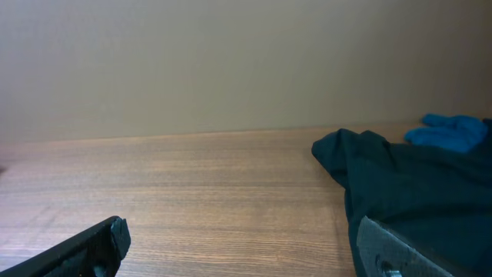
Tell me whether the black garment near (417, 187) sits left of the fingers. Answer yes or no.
No.
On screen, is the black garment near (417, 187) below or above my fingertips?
Above.
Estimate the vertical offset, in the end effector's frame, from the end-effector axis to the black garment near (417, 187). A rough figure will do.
13 cm down.
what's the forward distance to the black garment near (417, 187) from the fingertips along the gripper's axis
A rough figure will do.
~21 cm.
